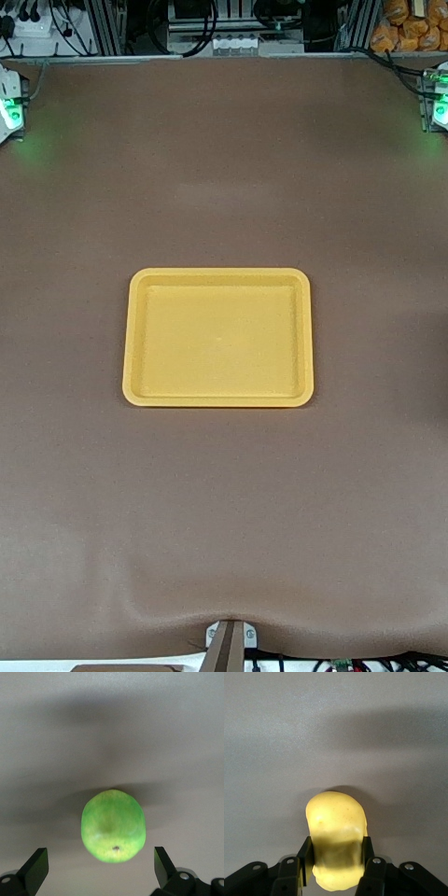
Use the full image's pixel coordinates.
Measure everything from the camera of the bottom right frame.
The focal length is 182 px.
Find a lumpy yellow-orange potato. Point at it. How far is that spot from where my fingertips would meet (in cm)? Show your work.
Where the fingertips would meet: pixel (338, 854), depth ≈ 16.4 cm
Lumpy yellow-orange potato: pixel (335, 837), depth ≈ 14.0 cm
Forward = object depth − fingertip depth = 14.0 − 16.4 = -2.4 cm
Right of the fingertips ≈ -0.1 cm
Down from the fingertips ≈ -2.2 cm
Total distance = √(forward² + right² + down²) = √((-2.4)² + (-0.1)² + (-2.2)²) = 3.3 cm
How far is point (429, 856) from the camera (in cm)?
18.1
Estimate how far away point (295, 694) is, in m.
0.14
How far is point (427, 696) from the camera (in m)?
0.14
